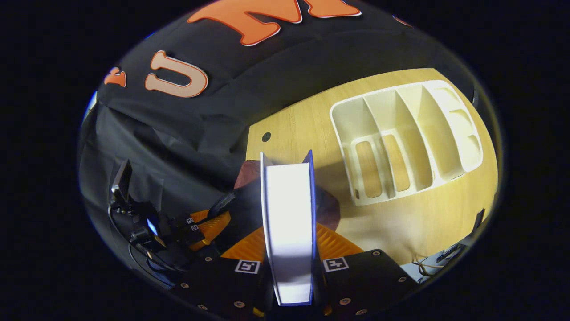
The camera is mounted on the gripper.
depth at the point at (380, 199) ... 30cm.
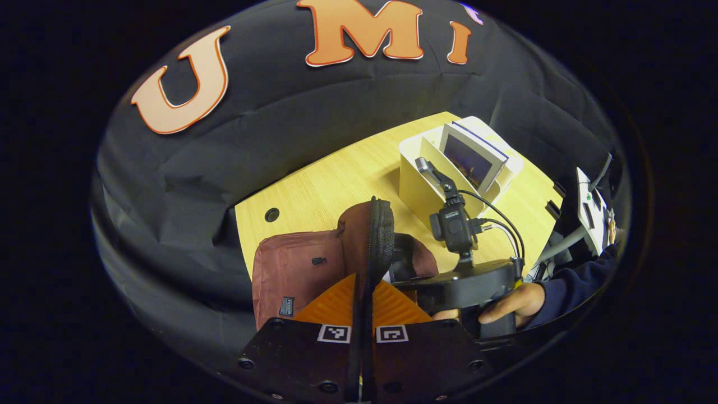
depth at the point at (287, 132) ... 43cm.
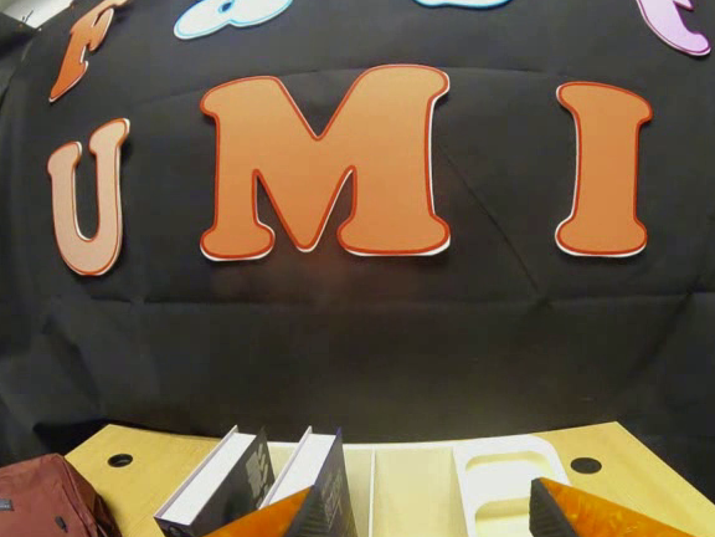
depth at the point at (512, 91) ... 46cm.
